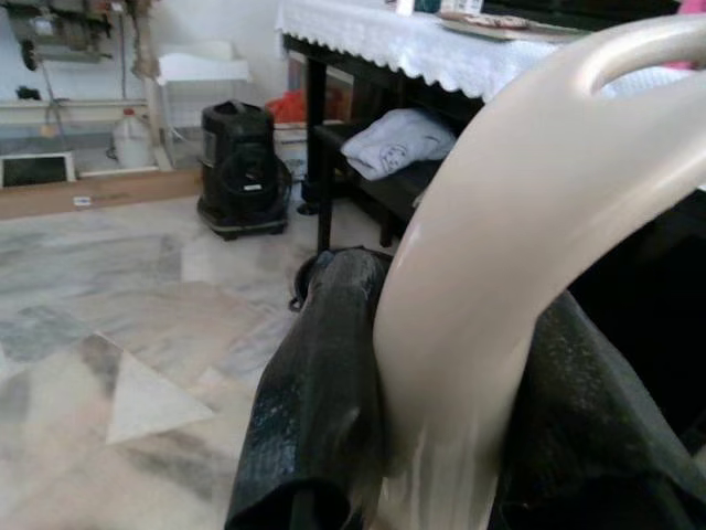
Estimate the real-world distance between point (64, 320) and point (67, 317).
1.4 cm.
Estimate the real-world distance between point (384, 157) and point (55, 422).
87.2 cm.
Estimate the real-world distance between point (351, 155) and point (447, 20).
33.1 cm.
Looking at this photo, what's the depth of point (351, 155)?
101.1 cm.
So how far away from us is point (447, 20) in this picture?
87.6 cm.
